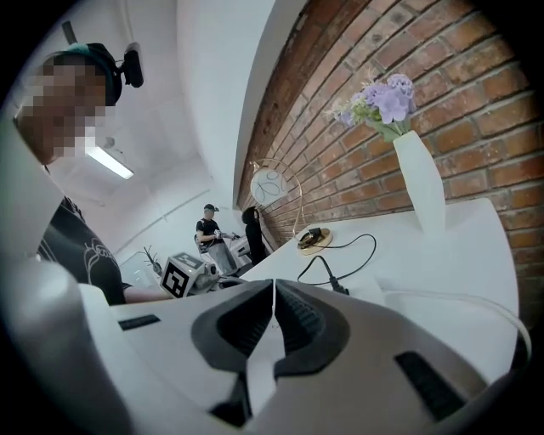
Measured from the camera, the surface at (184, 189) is 254.2 cm away.
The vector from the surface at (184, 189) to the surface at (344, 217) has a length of 314.9 cm.
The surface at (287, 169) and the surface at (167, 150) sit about 280.0 cm from each other.
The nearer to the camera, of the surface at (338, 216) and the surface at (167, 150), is the surface at (338, 216).
